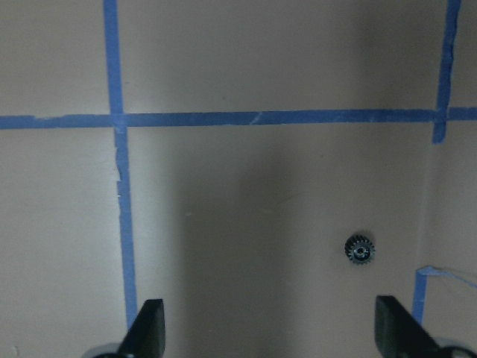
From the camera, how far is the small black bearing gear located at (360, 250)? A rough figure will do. The camera is 0.28 meters from the small black bearing gear located at (360, 250).
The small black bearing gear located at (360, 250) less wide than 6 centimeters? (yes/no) yes
